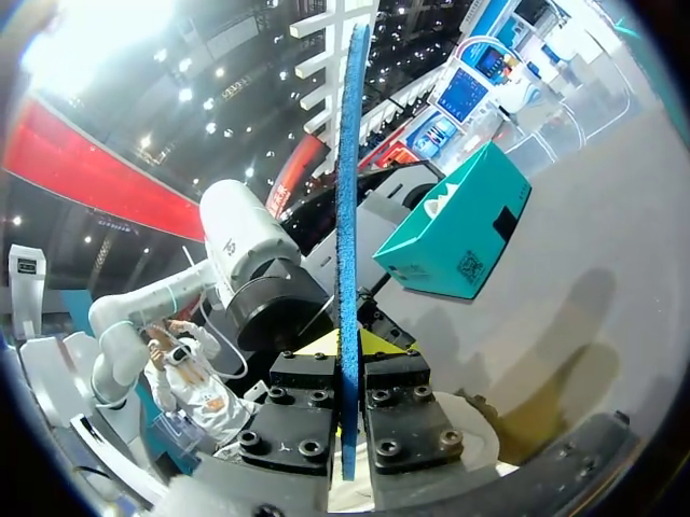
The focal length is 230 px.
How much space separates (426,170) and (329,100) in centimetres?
526.6

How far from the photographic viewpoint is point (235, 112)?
459.6cm

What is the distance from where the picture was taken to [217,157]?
513.3 cm

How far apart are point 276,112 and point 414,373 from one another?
704.4cm

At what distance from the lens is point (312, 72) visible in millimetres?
5004

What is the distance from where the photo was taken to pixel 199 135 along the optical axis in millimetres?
4296

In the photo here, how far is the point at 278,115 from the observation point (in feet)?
18.54

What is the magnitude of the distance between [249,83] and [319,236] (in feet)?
15.57

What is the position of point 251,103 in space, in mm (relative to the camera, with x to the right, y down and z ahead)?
(-2562, -3767, 4730)

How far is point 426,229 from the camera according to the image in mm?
327

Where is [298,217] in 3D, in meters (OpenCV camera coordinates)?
(-0.623, -0.371, 2.707)

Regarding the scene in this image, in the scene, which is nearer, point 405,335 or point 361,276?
point 405,335

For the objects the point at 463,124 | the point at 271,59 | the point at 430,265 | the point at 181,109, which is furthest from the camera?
the point at 463,124

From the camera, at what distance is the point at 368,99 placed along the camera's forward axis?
6.77m

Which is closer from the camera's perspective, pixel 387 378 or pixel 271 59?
pixel 387 378

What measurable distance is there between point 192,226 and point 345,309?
703.5 cm

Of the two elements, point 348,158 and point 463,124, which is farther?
point 463,124

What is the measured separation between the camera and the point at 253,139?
561.4cm

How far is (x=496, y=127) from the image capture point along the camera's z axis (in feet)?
15.00

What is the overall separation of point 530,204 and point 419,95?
8.84 meters

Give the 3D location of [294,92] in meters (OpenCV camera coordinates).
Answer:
(-1.581, -4.497, 5.366)

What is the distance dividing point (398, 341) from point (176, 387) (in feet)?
4.82

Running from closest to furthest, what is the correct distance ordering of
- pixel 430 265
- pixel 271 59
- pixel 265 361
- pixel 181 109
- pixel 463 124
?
pixel 430 265, pixel 265 361, pixel 181 109, pixel 271 59, pixel 463 124
